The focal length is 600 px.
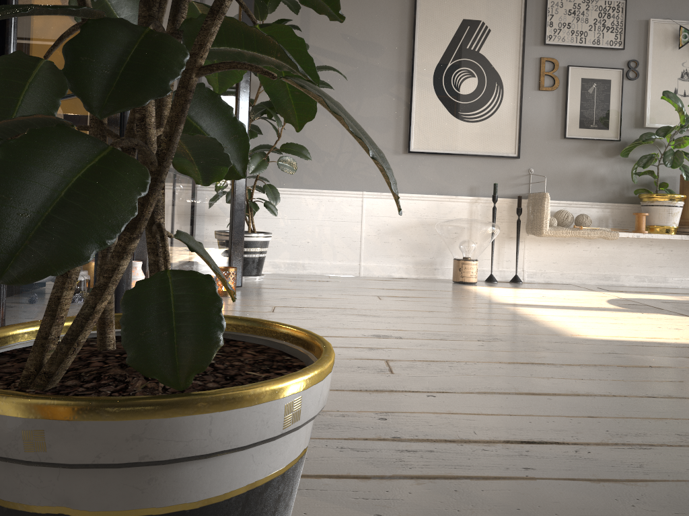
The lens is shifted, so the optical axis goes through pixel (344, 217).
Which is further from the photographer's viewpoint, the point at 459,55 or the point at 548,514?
the point at 459,55

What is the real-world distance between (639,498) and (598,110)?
3829 millimetres

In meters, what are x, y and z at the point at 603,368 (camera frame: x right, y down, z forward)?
(0.78, 0.46, 1.79)

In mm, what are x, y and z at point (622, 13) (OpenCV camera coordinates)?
(2011, -1478, 4314)

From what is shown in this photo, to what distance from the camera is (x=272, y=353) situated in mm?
669

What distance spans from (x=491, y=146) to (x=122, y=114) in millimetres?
3521

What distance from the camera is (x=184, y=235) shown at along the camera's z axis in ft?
2.22

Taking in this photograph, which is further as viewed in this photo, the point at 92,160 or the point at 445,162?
the point at 445,162

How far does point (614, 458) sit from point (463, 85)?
3455 mm

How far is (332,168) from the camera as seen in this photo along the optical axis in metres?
4.21

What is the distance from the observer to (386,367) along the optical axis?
66.4 inches

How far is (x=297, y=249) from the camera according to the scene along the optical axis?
420cm

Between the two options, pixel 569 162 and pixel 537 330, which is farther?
pixel 569 162

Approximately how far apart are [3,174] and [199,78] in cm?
277

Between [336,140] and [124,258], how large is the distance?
376 cm

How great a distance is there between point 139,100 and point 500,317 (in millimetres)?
2444

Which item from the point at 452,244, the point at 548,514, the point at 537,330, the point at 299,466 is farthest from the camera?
the point at 452,244

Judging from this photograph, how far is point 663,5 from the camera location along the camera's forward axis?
4.36 meters

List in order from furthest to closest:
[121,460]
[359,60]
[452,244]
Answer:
[359,60] → [452,244] → [121,460]

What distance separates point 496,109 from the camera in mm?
4257

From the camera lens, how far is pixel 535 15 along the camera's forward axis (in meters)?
4.29

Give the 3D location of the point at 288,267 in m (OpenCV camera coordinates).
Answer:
(-0.39, 0.35, 4.18)

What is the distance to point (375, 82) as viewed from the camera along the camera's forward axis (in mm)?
4227
